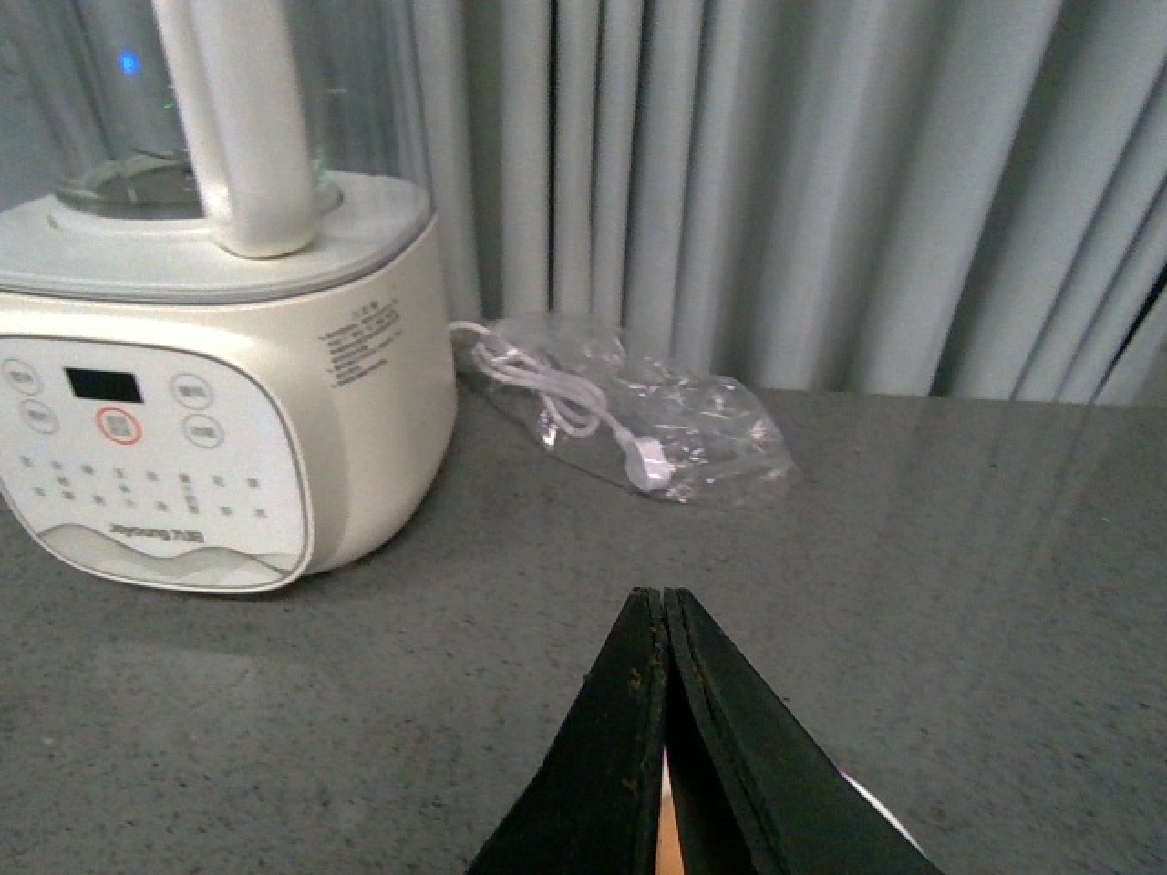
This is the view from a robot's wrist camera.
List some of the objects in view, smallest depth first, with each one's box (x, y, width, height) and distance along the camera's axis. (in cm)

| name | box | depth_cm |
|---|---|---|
| clear plastic bag | [456, 314, 339, 193] | 45.2 |
| gray curtain | [412, 0, 755, 403] | 50.8 |
| white power cord | [449, 321, 224, 171] | 50.8 |

